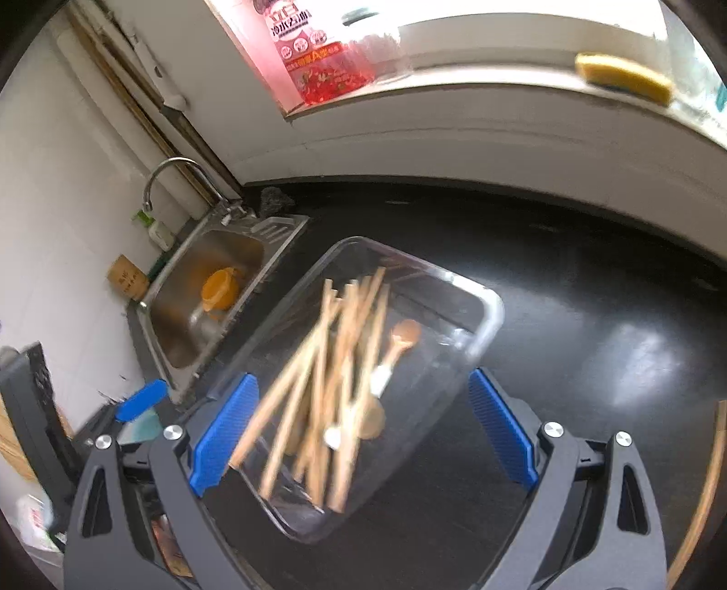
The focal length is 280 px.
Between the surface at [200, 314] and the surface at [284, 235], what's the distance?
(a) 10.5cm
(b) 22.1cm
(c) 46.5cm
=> (c) 46.5cm
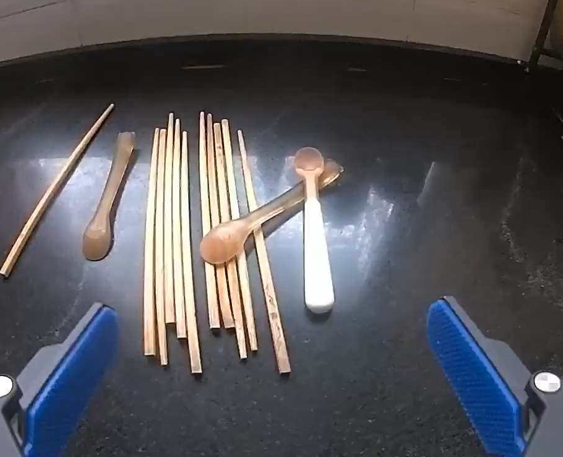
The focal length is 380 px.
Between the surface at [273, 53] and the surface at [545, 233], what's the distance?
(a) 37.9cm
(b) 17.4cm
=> (a) 37.9cm
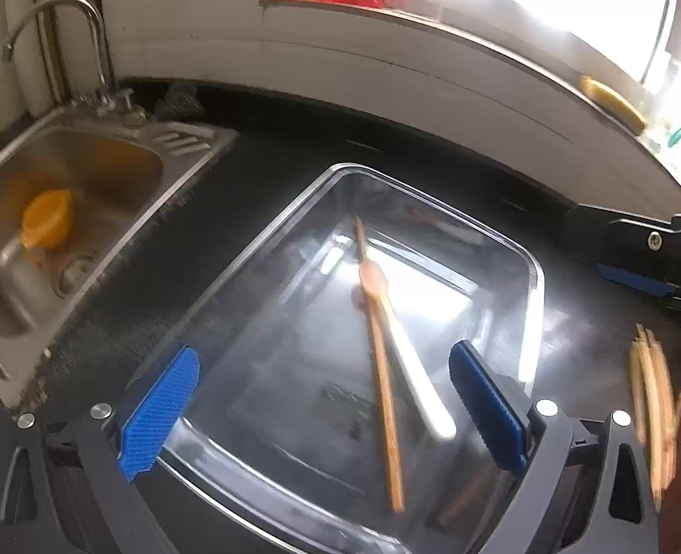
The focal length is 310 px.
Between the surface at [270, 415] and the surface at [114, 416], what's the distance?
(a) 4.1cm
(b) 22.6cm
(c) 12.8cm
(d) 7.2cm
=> (c) 12.8cm
